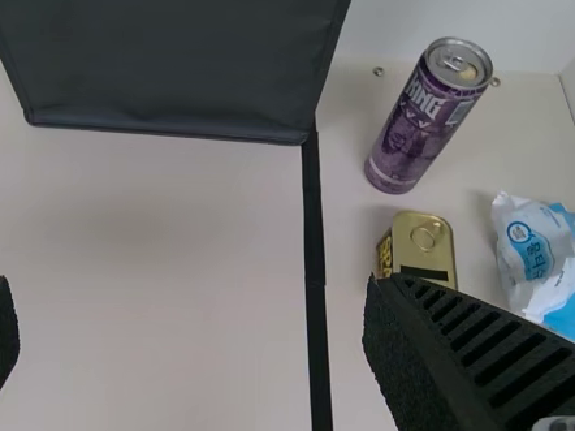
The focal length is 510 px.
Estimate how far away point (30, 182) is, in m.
0.495
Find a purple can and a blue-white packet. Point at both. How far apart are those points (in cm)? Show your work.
Purple can: pixel (428, 115), depth ≈ 41.6 cm
Blue-white packet: pixel (552, 266), depth ≈ 43.4 cm
Offset across the image ≈ 16.8 cm
Depth offset = 43.4 - 41.6 = 1.8 cm
Total distance = √(offset across the image² + depth offset²) = √(16.8² + 1.8²) = 16.9 cm
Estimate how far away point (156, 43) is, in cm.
43.1
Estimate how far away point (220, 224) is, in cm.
49.1
